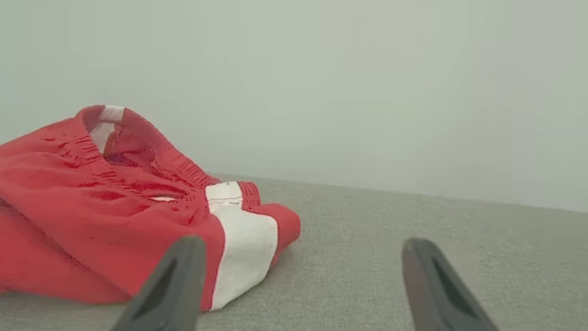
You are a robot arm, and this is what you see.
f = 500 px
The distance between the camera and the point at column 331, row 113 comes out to 65.9cm.
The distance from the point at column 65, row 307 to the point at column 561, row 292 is 32.5cm.
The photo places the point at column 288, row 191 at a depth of 47.4cm.
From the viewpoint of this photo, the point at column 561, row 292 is 32.7cm away.
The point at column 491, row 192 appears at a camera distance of 67.1cm.
